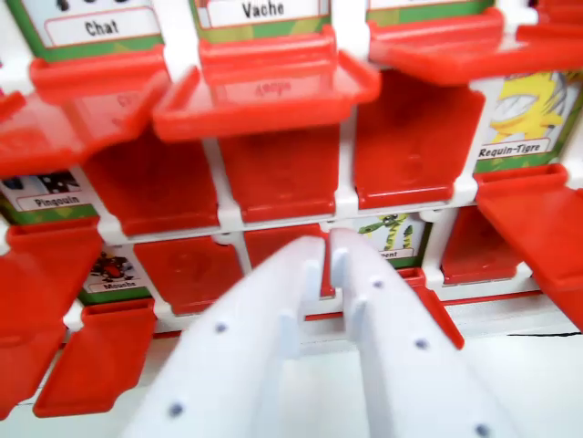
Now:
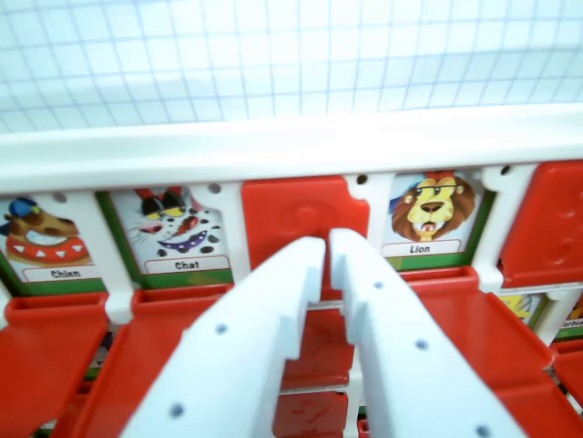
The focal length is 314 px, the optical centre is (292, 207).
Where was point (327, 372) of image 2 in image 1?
[308, 197]
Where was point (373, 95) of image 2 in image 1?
out of view
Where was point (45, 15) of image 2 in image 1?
out of view
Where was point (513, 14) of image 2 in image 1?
out of view
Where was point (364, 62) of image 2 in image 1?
out of view
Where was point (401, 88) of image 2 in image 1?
out of view
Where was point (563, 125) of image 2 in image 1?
out of view
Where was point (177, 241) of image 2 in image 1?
out of view
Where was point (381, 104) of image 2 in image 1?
out of view
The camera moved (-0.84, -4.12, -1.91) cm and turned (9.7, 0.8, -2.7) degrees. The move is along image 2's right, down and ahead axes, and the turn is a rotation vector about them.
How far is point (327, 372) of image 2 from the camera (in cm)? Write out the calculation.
In image 1: (308, 197)
Lens distortion: small
Without the rotation = (308, 197) rotated by (-9.7, -0.8, 2.7) degrees = (303, 251)
Parallax in y = 251 - 372 = -121 px
Pixels from centre = 251 - 207 = 44 px
Depth = (focal length · move down - pixels from centre · move ahead) / parallax = (314 · (-4.12) - 44 · (-1.91)) / (-121) = (-1293.68 - (-84.04)) / (-121) = -1209.64 / (-121) = 10.0 cm
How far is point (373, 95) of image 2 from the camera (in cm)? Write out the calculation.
In image 1: out of view, so can't triangulate
Estimated depth ≈ 5.8 cm
